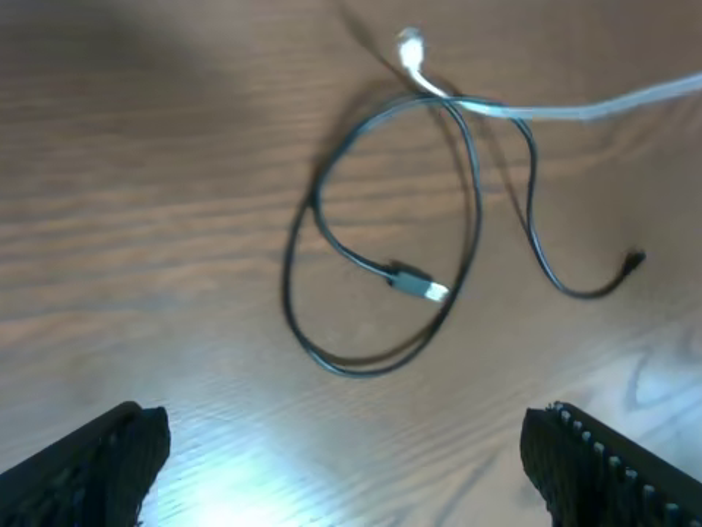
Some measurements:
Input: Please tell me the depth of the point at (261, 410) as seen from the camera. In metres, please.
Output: 0.285 m
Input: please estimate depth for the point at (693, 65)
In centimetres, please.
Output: 51.4 cm
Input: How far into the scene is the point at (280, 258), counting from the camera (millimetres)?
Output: 296 mm
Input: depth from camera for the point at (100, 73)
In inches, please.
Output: 10.2 in
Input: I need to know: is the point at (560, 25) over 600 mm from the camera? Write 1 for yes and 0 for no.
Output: 0
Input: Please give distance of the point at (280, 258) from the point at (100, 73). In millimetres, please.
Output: 143 mm
